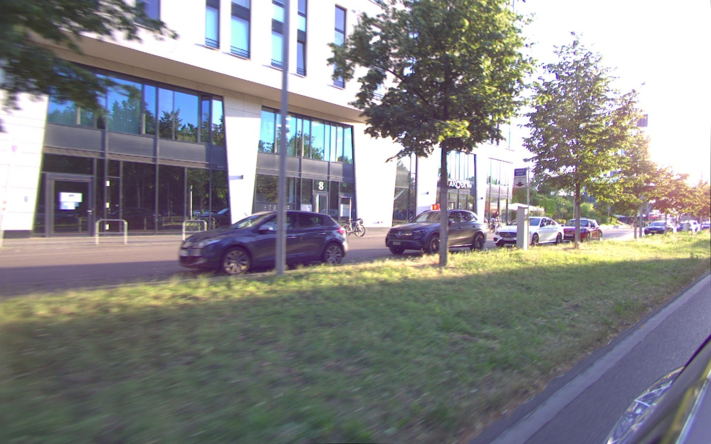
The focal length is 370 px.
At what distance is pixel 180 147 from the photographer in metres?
17.7

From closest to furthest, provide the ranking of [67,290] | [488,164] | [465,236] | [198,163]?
[67,290] → [465,236] → [198,163] → [488,164]

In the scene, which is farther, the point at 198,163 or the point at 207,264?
the point at 198,163

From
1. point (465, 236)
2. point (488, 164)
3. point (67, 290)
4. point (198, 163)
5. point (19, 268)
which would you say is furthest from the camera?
point (488, 164)

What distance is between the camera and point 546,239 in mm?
17663

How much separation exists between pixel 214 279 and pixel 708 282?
1096cm

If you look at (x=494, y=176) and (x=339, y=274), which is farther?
(x=494, y=176)

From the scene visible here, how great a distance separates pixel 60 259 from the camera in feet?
31.4

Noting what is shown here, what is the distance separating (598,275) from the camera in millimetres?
8278

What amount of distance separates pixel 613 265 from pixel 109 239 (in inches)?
670

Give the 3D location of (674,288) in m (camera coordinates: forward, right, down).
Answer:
(7.34, 6.47, 1.36)

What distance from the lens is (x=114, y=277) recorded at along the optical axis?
295 inches

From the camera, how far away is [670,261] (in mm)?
11560

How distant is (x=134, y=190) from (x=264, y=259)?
37.6 feet

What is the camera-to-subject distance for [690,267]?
10368 mm

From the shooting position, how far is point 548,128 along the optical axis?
16375mm

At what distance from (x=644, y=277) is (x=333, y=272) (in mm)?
7057

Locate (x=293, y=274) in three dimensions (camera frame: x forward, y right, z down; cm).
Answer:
(739, -115, 110)

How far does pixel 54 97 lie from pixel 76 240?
1073 centimetres

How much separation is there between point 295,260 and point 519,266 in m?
5.55

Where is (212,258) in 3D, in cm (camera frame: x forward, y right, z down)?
(760, -285, 81)

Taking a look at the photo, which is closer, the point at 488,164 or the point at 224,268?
the point at 224,268

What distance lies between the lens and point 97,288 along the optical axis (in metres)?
5.62
